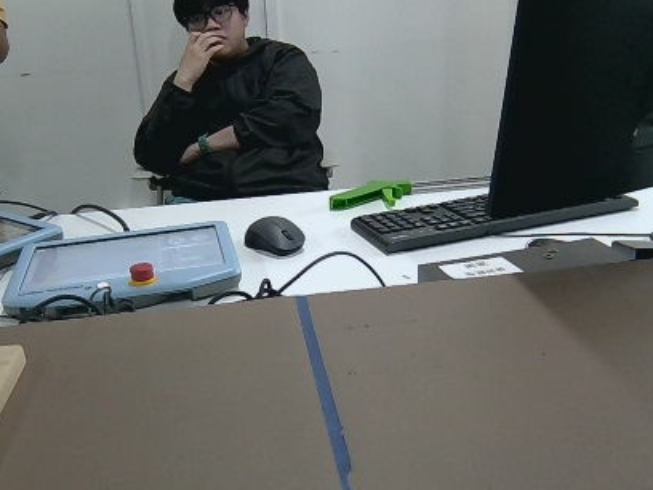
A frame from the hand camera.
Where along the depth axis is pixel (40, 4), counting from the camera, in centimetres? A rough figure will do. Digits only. 231
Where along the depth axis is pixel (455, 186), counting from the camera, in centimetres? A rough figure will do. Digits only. 135
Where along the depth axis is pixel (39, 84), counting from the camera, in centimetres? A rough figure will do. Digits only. 238
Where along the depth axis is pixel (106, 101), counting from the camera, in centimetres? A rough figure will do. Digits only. 243
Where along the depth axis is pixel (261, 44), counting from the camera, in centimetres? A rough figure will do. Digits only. 214
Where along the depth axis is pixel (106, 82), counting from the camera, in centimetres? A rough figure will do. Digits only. 241
